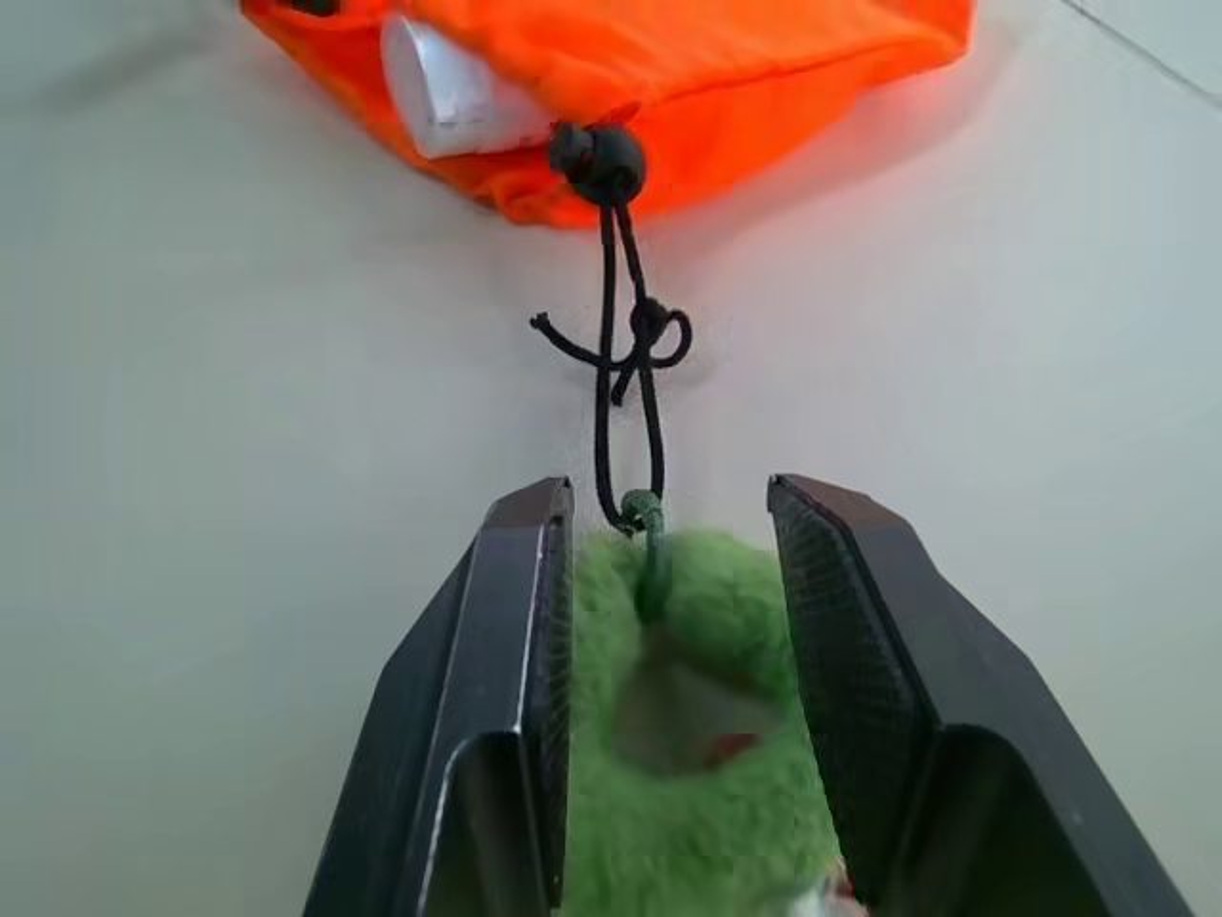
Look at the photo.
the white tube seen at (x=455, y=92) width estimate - 0.024 meters
